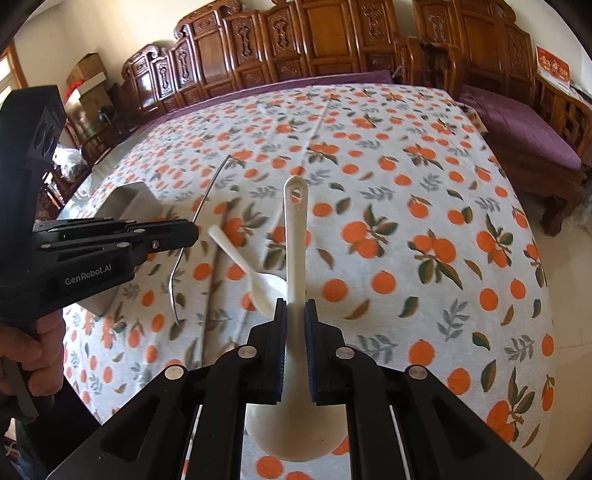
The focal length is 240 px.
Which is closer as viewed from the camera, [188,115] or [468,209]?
[468,209]

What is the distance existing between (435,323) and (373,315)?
0.053m

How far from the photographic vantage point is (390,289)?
180 millimetres

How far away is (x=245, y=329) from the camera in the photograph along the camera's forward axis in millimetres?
186

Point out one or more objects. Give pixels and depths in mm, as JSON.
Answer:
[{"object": "wooden chopstick", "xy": [213, 271], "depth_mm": 232}, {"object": "large white ladle", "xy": [294, 228], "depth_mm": 153}]

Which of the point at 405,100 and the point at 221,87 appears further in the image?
the point at 221,87

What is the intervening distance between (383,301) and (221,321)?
14.0cm

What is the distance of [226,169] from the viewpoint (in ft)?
1.152

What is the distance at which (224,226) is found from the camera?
0.269 meters

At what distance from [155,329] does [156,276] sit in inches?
2.77

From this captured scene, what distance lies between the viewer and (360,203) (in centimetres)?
24.4

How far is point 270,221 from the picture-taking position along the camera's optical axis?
0.256 metres

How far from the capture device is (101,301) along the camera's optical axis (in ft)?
0.734

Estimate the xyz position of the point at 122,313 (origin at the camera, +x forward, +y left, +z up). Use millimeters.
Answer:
(224, 217, -89)

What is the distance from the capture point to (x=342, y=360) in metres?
0.073

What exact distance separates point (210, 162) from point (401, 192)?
12.42 inches

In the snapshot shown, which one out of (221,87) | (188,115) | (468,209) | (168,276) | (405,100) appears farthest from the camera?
(221,87)

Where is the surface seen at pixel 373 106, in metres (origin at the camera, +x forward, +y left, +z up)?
(0.400, -0.154, 0.270)
